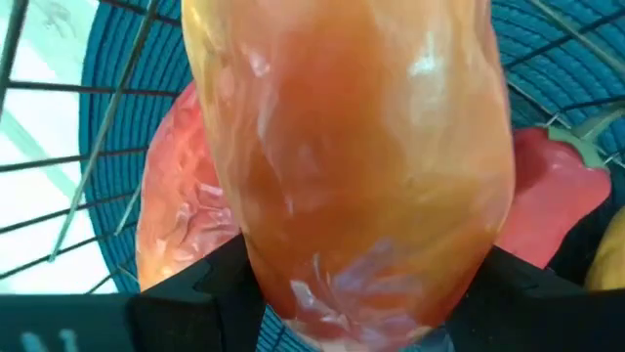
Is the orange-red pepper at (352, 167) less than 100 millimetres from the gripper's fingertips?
Yep
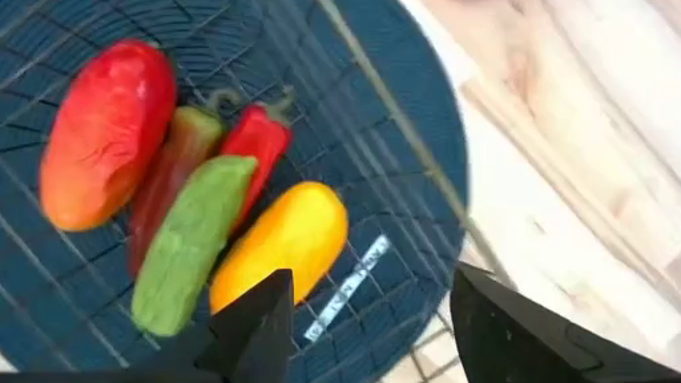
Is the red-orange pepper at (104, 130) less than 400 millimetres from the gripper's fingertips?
Yep
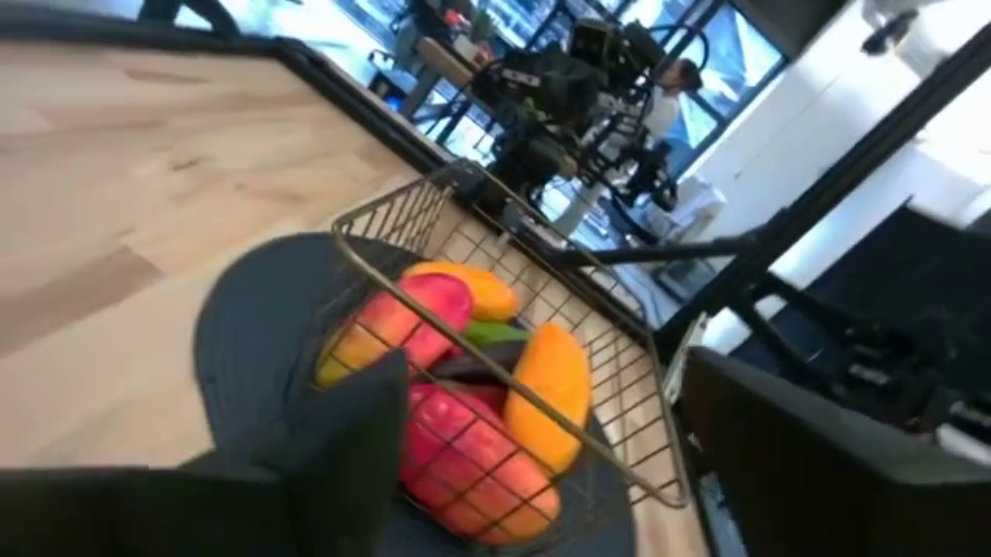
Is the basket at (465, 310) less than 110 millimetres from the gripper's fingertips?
Nope
